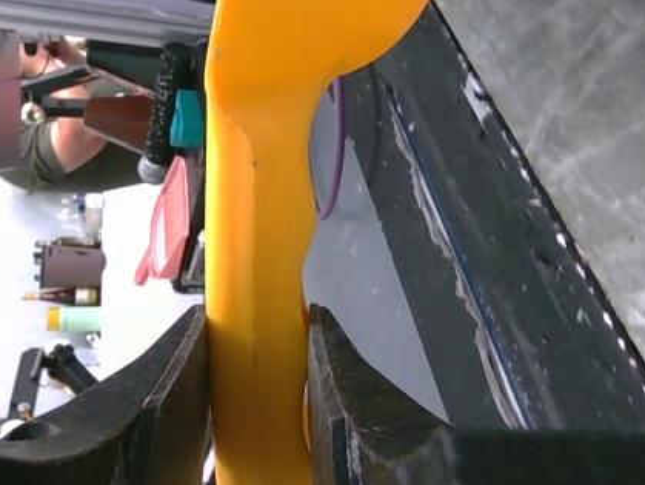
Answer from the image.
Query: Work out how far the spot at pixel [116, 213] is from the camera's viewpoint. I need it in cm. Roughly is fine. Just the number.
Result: 270
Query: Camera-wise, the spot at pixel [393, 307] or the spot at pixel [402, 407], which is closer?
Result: spot at pixel [402, 407]
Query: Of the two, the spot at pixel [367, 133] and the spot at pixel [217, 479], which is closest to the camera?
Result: spot at pixel [217, 479]
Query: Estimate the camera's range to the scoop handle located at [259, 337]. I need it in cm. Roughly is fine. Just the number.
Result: 13
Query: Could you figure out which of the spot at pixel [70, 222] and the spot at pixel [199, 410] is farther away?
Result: spot at pixel [70, 222]
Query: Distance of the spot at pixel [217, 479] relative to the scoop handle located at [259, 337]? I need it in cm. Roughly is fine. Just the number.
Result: 3
